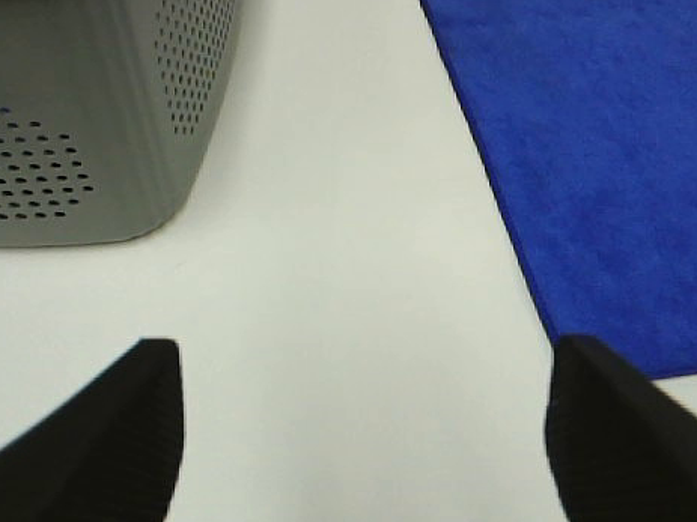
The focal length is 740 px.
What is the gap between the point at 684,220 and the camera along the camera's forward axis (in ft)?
1.516

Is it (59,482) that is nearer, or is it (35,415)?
(59,482)

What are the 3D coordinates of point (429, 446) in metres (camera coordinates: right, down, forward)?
(0.041, 0.092, 0.382)

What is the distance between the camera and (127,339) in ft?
1.374

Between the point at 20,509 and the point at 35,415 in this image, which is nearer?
the point at 20,509

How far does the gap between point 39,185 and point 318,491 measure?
0.217m

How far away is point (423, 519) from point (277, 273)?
0.159 meters

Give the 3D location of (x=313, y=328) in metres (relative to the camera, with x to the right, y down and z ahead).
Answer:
(-0.019, 0.038, 0.421)

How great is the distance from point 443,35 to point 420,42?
0.020 meters

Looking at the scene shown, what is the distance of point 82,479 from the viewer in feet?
0.275

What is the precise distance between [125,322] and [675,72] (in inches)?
16.57

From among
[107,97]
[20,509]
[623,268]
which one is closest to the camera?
[20,509]

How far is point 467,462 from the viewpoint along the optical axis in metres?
0.376

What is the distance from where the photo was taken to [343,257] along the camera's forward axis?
1.471 ft

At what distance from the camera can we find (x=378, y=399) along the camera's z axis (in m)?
0.396

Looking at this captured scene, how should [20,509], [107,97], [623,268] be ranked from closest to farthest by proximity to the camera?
[20,509]
[107,97]
[623,268]

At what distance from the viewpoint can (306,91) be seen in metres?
0.535

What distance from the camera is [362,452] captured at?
38.0 centimetres

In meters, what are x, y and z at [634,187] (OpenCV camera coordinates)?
(0.186, -0.048, 0.478)

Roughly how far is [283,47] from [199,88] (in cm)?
11.8

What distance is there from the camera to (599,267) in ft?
1.454

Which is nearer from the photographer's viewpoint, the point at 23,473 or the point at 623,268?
the point at 23,473

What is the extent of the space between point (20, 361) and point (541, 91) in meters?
0.381
